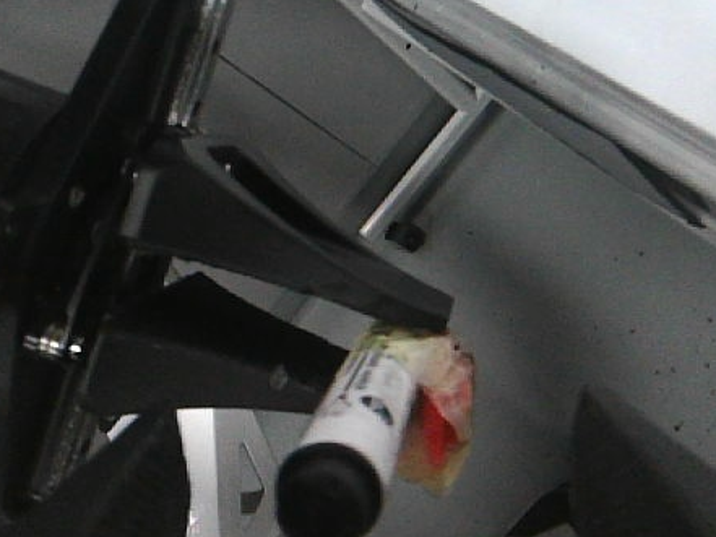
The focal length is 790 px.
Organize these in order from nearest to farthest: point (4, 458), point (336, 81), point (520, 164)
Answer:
point (4, 458) → point (336, 81) → point (520, 164)

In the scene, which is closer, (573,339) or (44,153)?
(44,153)

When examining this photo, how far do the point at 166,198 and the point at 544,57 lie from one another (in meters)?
0.18

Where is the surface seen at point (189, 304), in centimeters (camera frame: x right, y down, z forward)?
(-4.3, 0.9, 20.3)

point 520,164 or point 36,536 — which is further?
point 520,164

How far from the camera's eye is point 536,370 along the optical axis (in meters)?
1.26

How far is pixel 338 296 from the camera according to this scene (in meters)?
0.17

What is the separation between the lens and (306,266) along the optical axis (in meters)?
0.17

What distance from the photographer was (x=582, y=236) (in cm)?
127.9

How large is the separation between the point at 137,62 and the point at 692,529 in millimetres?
146

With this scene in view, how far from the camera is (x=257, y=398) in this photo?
0.601ft

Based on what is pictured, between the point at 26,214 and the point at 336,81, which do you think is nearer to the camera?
the point at 26,214

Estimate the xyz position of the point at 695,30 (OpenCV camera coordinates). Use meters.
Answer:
(0.099, -0.070, 0.231)

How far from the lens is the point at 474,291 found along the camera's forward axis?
1373mm

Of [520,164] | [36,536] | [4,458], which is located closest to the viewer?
[36,536]

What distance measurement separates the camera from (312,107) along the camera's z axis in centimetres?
124.4

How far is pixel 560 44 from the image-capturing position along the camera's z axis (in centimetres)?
28.6

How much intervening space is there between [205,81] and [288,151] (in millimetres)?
1101

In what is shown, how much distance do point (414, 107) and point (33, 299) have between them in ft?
3.95

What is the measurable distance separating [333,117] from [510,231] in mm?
362

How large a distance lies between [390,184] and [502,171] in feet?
0.66

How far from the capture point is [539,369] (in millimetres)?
1257

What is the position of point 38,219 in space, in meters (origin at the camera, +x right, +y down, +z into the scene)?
(-0.069, -0.011, 0.175)
